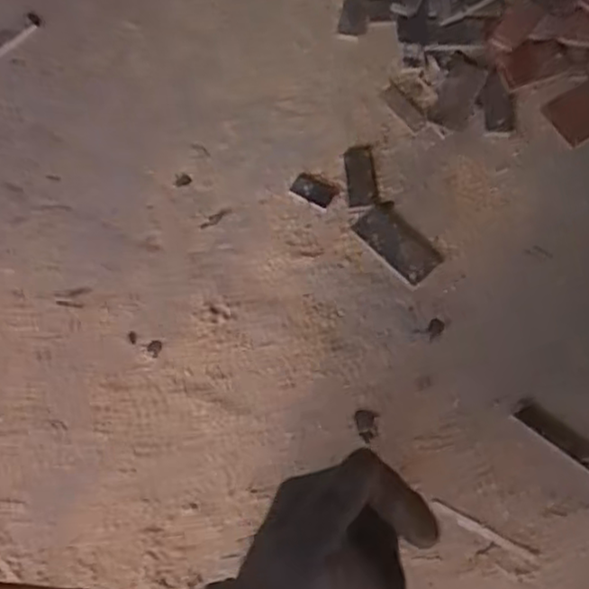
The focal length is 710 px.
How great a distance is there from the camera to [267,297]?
1.65 meters

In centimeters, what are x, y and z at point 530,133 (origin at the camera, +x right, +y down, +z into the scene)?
(59.0, -39.5, 175.7)

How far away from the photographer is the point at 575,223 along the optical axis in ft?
5.41

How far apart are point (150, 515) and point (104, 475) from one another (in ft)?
0.45

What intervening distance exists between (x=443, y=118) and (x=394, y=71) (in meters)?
0.18

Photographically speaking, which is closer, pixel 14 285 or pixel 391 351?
pixel 391 351

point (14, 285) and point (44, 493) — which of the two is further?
point (14, 285)

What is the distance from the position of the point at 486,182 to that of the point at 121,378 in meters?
0.96

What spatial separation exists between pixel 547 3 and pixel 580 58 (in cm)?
18.2

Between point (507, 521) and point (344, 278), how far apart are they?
641mm

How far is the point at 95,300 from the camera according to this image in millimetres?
1695

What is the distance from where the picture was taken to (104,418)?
1.58 meters

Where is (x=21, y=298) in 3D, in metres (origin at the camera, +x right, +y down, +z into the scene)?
(-0.612, 0.018, 1.713)

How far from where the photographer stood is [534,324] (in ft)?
4.98

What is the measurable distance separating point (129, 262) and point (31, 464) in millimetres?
500

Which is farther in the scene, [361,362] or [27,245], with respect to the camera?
[27,245]

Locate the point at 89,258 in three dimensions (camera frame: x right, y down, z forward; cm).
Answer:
(-46.7, -7.7, 174.4)

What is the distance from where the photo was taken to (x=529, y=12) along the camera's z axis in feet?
6.08

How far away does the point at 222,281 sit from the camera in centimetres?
168.5

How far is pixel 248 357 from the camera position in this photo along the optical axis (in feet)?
5.20

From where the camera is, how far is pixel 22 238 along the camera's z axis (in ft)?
5.92
